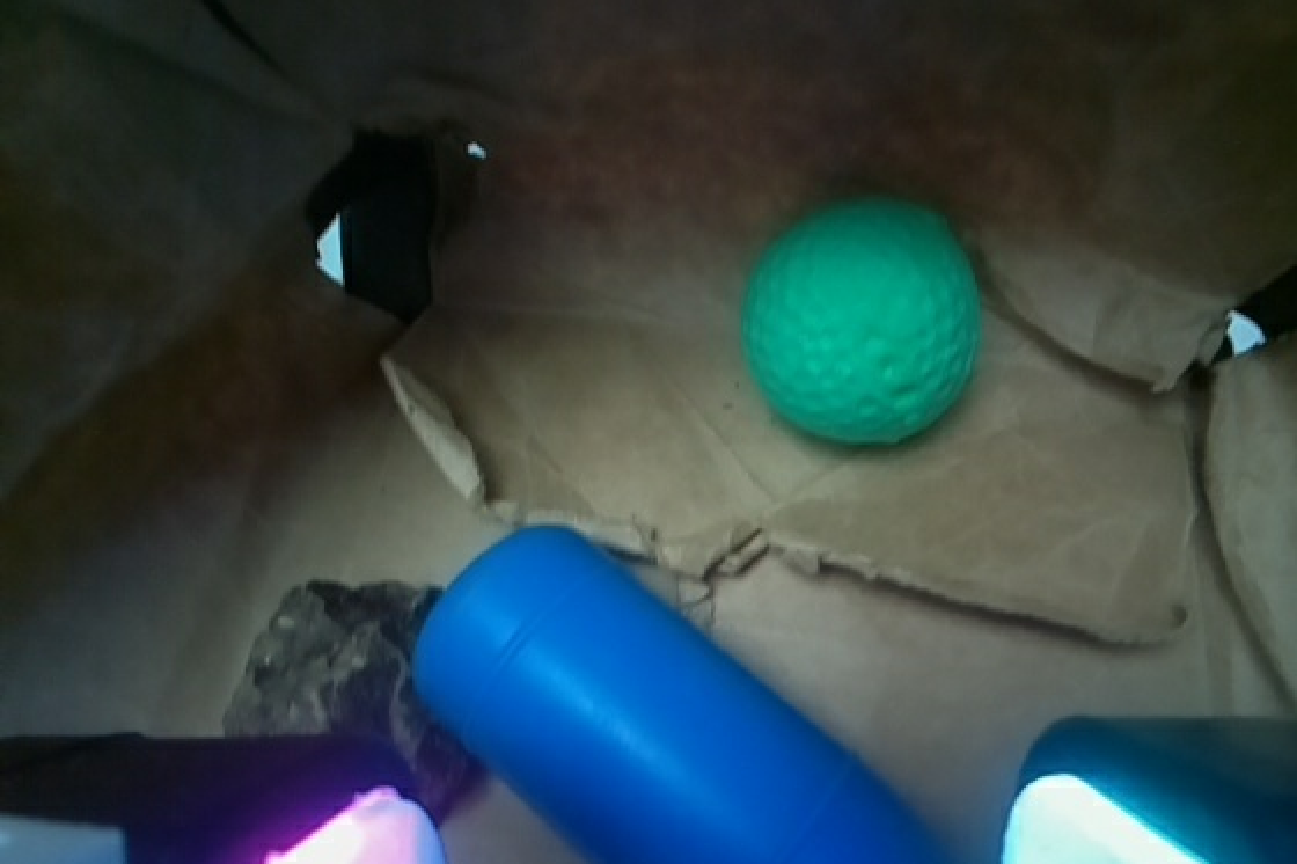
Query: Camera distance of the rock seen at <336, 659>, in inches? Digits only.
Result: 4.1
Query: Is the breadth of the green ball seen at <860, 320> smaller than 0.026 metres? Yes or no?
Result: No.
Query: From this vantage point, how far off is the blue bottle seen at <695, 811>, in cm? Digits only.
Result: 9.1
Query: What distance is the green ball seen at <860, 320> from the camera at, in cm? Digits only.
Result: 11.4
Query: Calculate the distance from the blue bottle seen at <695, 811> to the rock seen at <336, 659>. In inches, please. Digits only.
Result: 2.1
